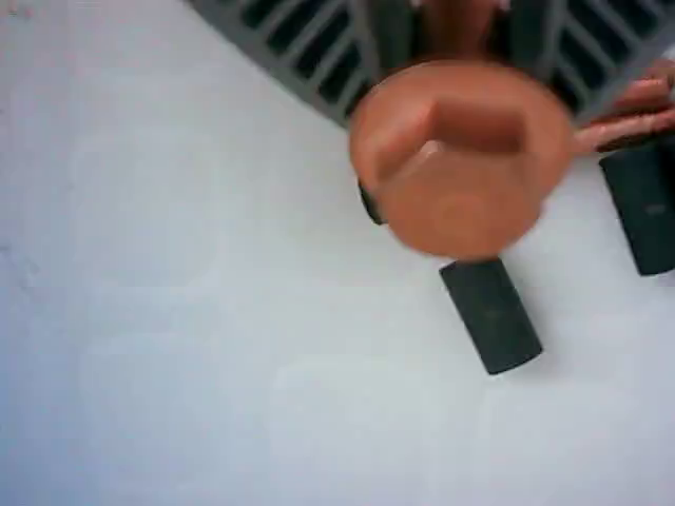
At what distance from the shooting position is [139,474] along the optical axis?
263 millimetres

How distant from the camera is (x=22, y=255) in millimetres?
277

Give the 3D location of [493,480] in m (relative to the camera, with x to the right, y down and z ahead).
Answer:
(0.095, 0.139, 0.292)

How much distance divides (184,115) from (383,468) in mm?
252

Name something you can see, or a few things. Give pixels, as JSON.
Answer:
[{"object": "bolt", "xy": [461, 158]}]

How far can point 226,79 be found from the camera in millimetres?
319

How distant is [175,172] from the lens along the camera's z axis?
0.987 feet

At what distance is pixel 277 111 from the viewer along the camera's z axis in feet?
1.052

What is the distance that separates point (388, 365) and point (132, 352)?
0.500 feet

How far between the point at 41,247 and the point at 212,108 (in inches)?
5.26

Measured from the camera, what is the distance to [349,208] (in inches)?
12.38

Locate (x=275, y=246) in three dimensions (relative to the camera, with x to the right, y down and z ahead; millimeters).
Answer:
(-39, -4, 302)

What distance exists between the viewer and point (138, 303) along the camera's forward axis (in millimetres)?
283

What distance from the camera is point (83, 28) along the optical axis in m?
0.310

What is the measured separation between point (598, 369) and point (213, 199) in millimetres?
273
